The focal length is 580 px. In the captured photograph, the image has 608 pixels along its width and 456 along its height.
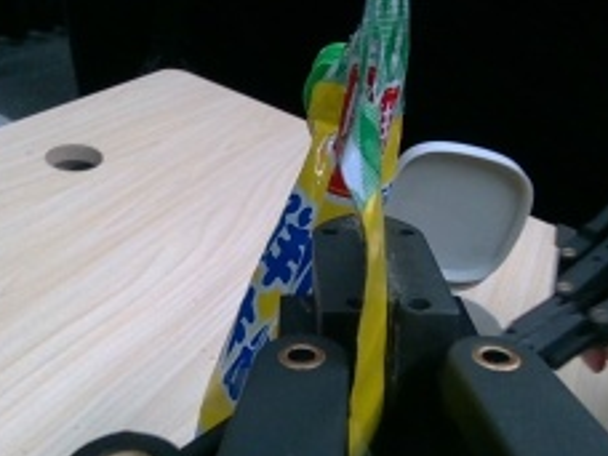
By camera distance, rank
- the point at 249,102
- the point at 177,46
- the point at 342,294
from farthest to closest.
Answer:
the point at 177,46 > the point at 249,102 > the point at 342,294

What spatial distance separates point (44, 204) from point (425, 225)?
0.320 m

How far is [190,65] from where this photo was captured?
5.283 feet

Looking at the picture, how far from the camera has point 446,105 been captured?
47.00 inches

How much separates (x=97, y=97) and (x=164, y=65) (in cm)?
106.7

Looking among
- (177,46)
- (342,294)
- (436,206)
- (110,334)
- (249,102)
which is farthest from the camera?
(177,46)

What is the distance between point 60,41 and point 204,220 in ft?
7.328

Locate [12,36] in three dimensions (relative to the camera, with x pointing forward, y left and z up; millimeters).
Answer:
(2297, 1158, 762)

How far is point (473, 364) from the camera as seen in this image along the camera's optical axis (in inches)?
2.77

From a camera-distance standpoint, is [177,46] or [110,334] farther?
[177,46]

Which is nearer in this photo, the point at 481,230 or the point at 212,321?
the point at 481,230

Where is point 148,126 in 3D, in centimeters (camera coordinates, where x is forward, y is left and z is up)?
(60.5, 16.2, 10.6)

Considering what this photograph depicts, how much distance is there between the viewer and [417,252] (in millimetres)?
100

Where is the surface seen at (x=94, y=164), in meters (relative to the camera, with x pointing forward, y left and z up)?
(0.556, 0.200, 0.061)

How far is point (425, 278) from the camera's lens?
0.295 feet

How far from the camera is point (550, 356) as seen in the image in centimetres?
23.9

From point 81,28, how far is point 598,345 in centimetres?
161.9

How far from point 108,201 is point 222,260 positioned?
0.116 metres

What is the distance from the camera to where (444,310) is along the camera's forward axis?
8.1 cm

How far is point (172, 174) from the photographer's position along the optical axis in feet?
1.772

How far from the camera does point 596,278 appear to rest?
0.258 metres

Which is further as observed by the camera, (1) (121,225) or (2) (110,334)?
(1) (121,225)

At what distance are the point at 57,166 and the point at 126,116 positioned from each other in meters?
0.113
